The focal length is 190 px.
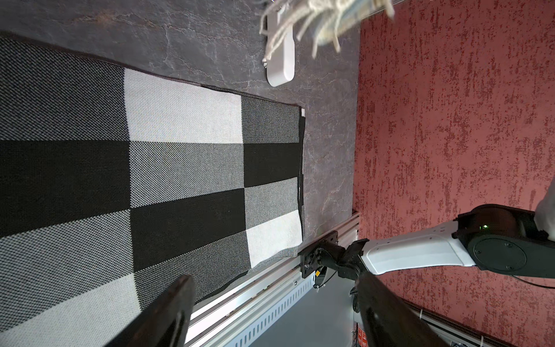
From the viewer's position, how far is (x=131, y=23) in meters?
0.22

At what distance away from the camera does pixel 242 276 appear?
1.188 ft

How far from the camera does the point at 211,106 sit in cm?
29.4

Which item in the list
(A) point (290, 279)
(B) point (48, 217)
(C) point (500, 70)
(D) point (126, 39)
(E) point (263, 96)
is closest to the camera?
(B) point (48, 217)

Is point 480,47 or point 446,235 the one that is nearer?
point 446,235

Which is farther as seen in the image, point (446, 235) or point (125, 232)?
point (446, 235)

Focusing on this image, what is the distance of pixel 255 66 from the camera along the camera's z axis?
1.186 ft

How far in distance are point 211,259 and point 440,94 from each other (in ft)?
2.56

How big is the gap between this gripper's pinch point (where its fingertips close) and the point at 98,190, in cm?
22.0

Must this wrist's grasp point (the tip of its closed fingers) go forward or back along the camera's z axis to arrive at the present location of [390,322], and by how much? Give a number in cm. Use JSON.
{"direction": "back", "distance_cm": 2.6}

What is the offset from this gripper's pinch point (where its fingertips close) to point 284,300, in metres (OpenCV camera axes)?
(0.023, 0.237, 0.371)

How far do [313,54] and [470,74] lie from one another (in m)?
0.48

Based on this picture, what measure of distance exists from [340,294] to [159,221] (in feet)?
2.32

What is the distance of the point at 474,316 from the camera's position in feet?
1.96

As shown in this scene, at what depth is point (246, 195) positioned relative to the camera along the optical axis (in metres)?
0.36

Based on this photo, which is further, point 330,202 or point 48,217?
point 330,202

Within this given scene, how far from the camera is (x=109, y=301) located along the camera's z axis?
0.714 ft

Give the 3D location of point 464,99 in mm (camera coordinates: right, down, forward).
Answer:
(563, -202, 579)

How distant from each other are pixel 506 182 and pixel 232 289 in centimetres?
75.5

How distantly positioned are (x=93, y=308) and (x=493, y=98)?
3.039ft

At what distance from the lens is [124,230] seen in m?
0.23

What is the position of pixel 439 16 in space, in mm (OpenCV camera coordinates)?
(509, -452, 603)

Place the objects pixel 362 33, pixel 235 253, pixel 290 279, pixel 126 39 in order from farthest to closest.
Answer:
pixel 362 33
pixel 290 279
pixel 235 253
pixel 126 39

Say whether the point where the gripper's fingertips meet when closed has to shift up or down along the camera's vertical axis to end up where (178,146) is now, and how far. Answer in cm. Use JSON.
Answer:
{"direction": "up", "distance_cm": 8.3}

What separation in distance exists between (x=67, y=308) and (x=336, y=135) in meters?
0.63

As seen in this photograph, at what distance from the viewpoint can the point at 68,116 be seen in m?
0.19

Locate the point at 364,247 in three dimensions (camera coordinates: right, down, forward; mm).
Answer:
(218, 171, 477)
